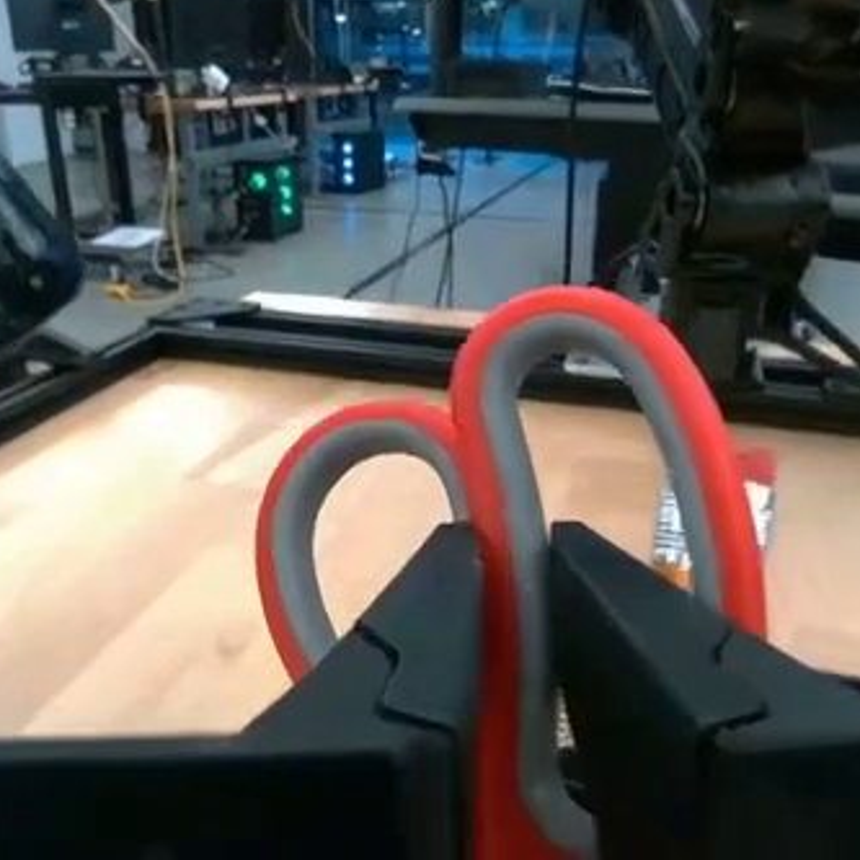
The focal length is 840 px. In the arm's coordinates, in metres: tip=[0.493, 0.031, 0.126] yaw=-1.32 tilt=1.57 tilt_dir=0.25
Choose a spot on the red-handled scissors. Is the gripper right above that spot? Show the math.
Red-handled scissors: pixel (520, 726)
Going straight down, the gripper lands at: (510, 549)
Offset right in the image ≈ 0.000 m
Offset up in the image ≈ -0.019 m
Image right, in the arm's axes = (cos(yaw), sin(yaw)) = (cos(-1.32), sin(-1.32)) = (0.248, -0.969)
Image up, in the arm's axes = (-sin(yaw), cos(yaw)) = (0.969, 0.248)
Move = offset right · image right + offset up · image up = 0.000 · (0.248, -0.969) + (-0.019) · (0.969, 0.248) = (-0.018, -0.005) m
New position = tip + move = (0.493, 0.031) + (-0.018, -0.005) = (0.475, 0.026) m
Length of the move = √((-0.018)² + (-0.005)²) = 0.019 m
Lined up (within 0.02 m)? 0.019 < 0.02, so yes
